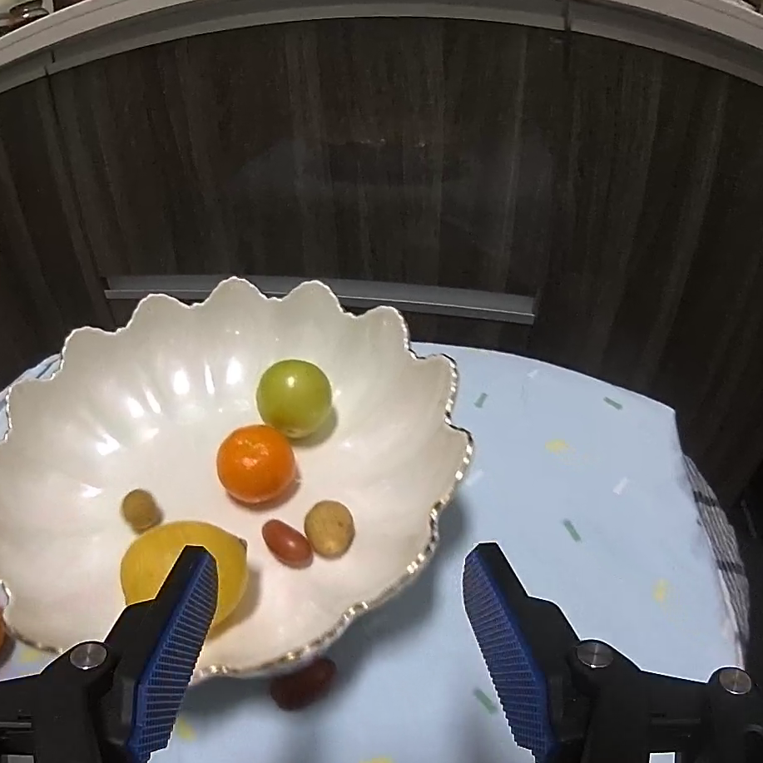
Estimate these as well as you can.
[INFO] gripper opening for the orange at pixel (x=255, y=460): 4.4 cm
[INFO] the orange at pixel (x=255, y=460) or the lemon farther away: The orange
